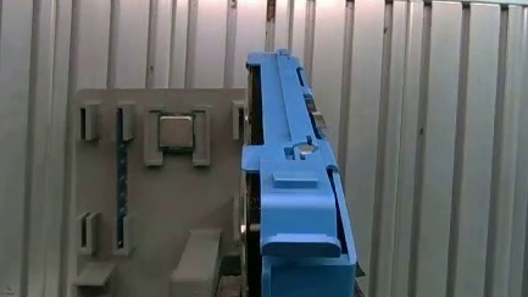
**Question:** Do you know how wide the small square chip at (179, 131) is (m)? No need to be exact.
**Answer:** To grasp the small square chip at (179, 131), the gripper must open about 0.03 m.

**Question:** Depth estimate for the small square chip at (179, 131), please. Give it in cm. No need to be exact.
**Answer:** The camera is separated from the small square chip at (179, 131) by 47 cm.

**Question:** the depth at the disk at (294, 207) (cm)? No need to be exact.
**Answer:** Looking through the camera, the disk at (294, 207) is about 11 cm away.

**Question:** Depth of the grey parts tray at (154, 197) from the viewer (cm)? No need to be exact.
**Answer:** From the viewpoint of this photo, the grey parts tray at (154, 197) is 49 cm away.

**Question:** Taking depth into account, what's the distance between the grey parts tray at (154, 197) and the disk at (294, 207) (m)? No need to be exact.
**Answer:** The actual distance between the grey parts tray at (154, 197) and the disk at (294, 207) is close to 0.40 m.

